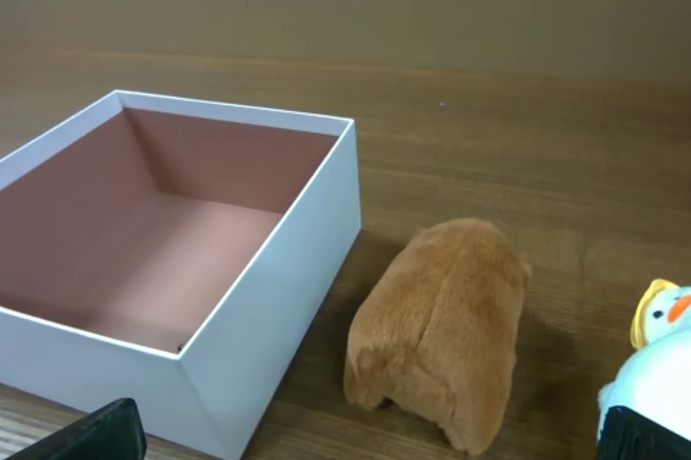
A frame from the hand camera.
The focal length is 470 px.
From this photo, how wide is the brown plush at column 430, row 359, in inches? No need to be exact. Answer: The span of the brown plush at column 430, row 359 from edge to edge is 3 inches.
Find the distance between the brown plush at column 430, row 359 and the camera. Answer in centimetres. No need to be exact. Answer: From the lens, the brown plush at column 430, row 359 is about 20 centimetres away.
